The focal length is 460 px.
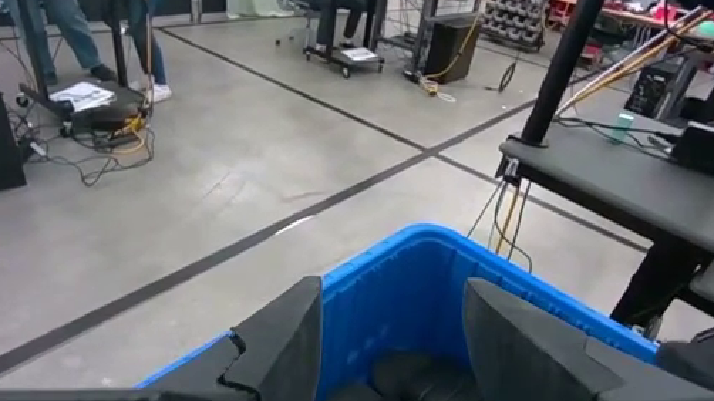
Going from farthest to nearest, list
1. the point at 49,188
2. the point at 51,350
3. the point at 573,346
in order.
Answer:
the point at 49,188 > the point at 51,350 > the point at 573,346

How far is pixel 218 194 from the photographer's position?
8.539 ft

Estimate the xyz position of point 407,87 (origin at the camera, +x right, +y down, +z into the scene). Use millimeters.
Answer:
(525, -1177, 4860)

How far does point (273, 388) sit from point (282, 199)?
8.621ft

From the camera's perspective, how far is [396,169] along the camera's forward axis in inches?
125.85

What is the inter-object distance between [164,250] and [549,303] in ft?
6.430

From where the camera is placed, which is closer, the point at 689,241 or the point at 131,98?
the point at 689,241

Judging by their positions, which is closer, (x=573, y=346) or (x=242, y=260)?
(x=573, y=346)

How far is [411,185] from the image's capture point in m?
3.034

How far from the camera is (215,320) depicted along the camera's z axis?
180.9 cm

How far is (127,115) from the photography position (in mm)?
3131

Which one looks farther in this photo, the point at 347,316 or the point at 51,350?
the point at 51,350

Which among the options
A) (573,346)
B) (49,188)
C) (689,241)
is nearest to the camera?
(573,346)

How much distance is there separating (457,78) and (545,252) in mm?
3231

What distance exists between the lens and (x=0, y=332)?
1605mm

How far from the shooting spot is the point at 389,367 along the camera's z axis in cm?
58.4

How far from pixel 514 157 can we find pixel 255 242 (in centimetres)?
155.1

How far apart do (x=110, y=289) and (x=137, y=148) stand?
4.372ft

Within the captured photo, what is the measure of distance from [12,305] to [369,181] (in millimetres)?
1965

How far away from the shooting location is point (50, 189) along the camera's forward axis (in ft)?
7.857

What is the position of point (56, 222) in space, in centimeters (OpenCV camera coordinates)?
(-144.3, 10.6, 217.4)

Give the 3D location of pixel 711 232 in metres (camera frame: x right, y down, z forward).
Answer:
(0.627, 0.057, 0.810)

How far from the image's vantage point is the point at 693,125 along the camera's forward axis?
1050mm
